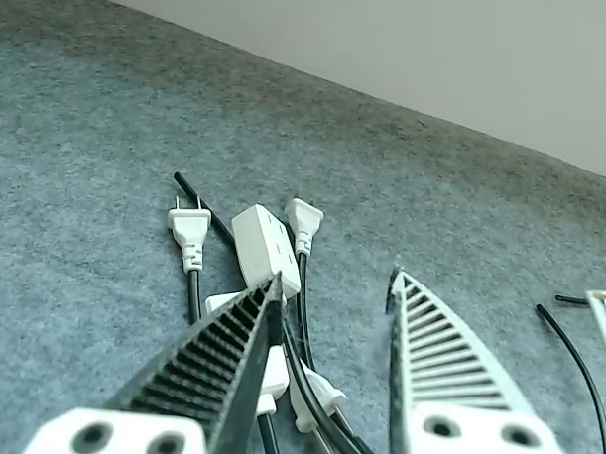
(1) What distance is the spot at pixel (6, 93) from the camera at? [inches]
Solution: 11.5 in
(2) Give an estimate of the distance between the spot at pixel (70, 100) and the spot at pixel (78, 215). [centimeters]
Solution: 11.1 cm
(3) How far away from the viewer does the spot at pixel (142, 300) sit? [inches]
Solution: 8.4 in
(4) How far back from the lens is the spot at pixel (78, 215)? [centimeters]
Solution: 23.8 cm
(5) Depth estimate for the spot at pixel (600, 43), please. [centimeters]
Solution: 36.7 cm
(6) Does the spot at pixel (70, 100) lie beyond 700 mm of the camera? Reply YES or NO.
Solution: NO
